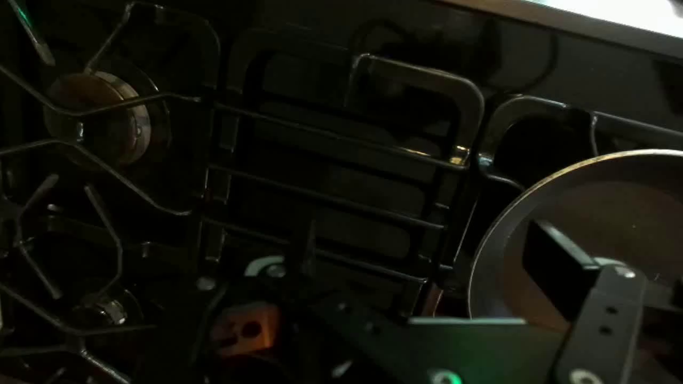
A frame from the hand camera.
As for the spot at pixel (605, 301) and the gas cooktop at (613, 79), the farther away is the gas cooktop at (613, 79).
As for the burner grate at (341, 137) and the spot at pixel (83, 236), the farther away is the spot at pixel (83, 236).
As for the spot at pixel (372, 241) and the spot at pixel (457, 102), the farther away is the spot at pixel (372, 241).
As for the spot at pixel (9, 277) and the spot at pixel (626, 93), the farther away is the spot at pixel (9, 277).
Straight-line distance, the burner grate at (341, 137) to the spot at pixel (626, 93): two hundred thirteen millimetres.
